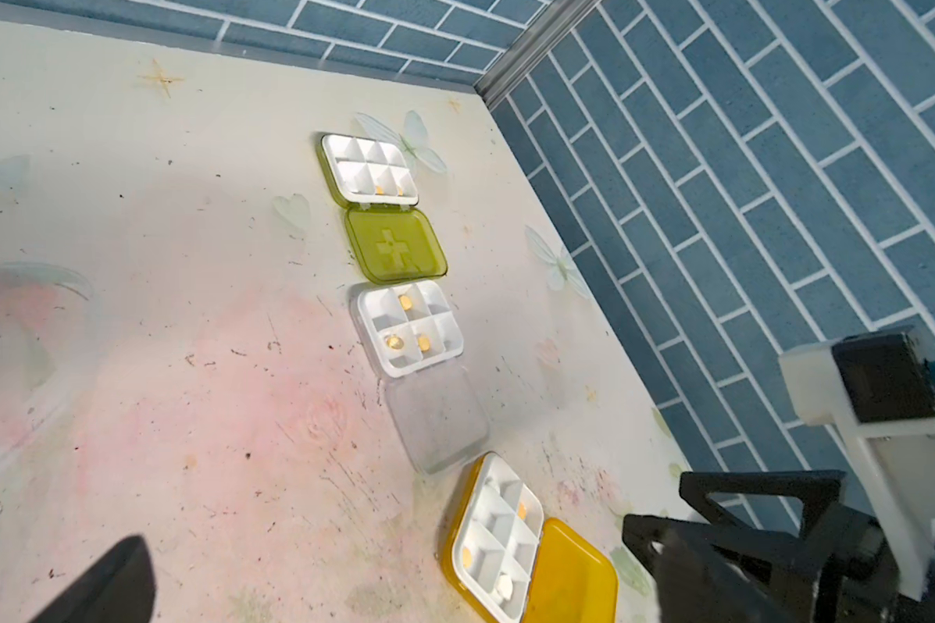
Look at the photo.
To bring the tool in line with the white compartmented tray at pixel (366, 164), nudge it left.
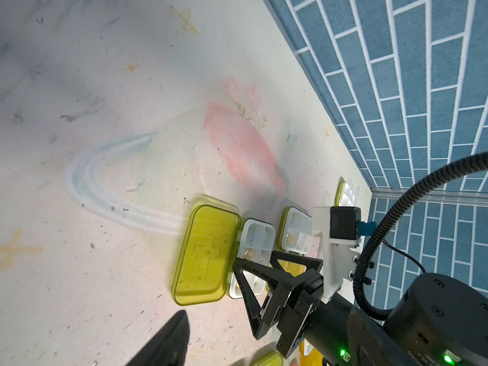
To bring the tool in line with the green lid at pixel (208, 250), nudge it left.
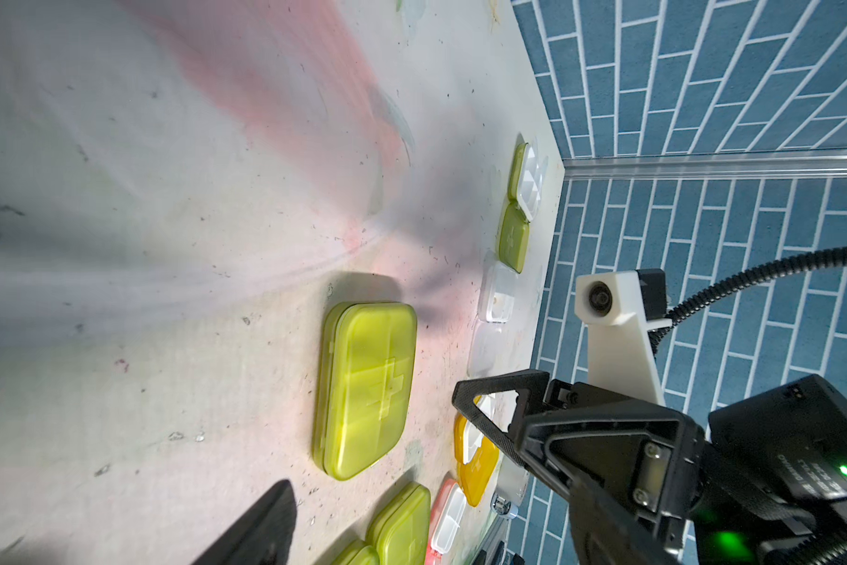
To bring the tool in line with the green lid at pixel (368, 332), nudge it left.
